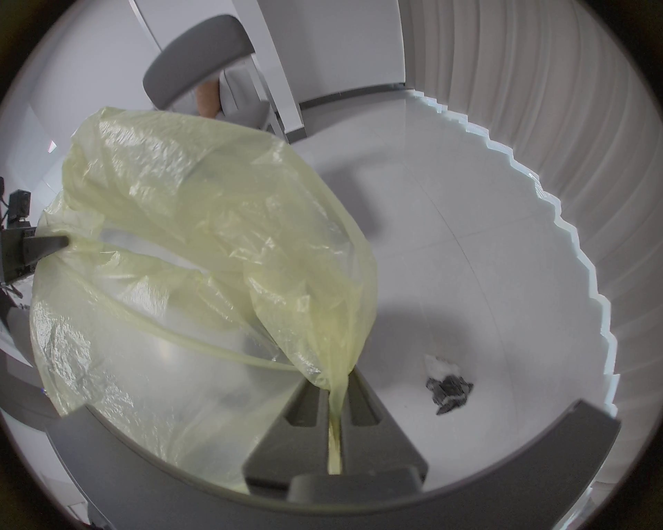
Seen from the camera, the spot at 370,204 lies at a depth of 69.2 centimeters.
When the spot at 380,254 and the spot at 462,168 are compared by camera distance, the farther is the spot at 462,168.
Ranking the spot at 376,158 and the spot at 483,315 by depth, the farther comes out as the spot at 376,158.
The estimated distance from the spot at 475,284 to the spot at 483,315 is 9.8 centimeters.
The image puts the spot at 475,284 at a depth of 46.9 centimeters.
